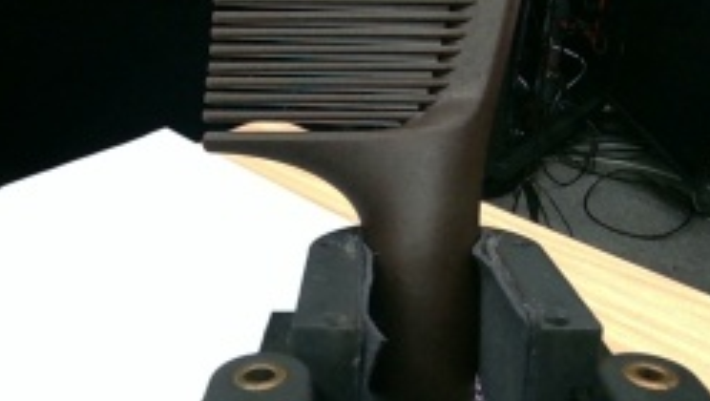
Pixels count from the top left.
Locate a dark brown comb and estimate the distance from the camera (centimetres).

393,116, 8.6 centimeters

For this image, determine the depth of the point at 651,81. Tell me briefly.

It's roughly 158.0 centimeters from the lens.

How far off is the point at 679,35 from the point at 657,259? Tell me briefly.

About 52.5 centimeters.

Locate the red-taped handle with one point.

I can't spot any red-taped handle.

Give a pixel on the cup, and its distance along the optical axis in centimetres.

I don't see the cup anywhere in the frame.

